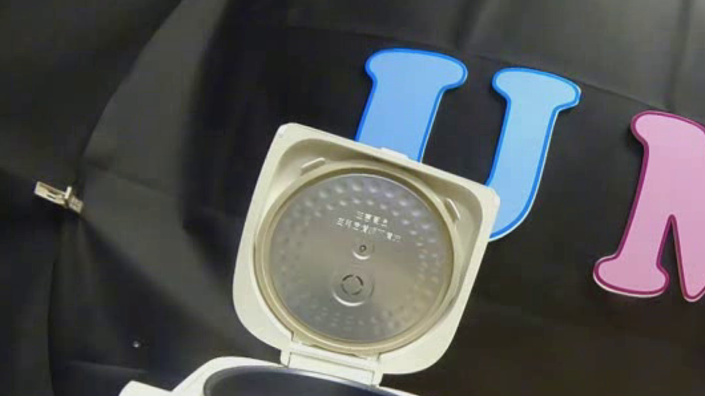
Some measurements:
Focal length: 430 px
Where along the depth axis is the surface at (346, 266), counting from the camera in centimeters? 41.2 cm
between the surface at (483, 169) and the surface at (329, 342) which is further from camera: The surface at (483, 169)
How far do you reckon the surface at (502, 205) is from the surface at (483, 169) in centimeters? 6.5 cm
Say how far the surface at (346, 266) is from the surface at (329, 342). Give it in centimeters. 8.8 cm
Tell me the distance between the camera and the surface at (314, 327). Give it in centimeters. 41.0 cm
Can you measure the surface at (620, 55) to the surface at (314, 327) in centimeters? 60.7 cm
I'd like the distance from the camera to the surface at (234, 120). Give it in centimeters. 77.4 cm
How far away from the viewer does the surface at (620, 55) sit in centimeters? 53.0 cm
